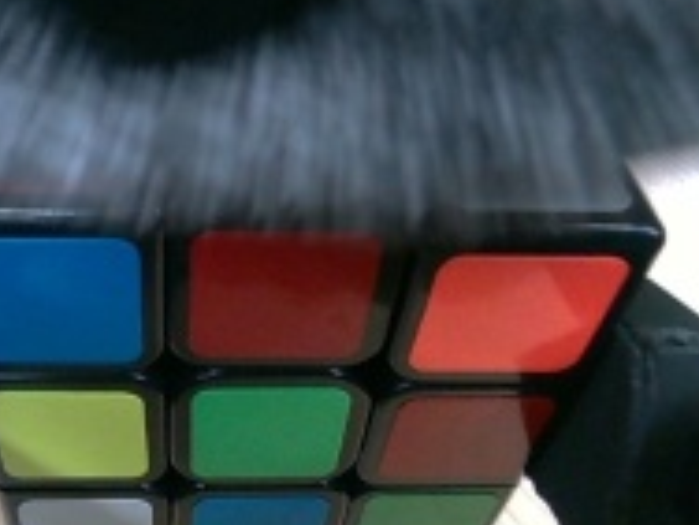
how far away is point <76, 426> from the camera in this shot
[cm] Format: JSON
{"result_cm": 8.7}

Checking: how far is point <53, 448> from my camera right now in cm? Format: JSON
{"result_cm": 8.9}

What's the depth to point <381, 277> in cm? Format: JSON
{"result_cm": 7.9}

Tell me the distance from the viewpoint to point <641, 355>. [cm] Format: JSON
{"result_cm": 8.7}

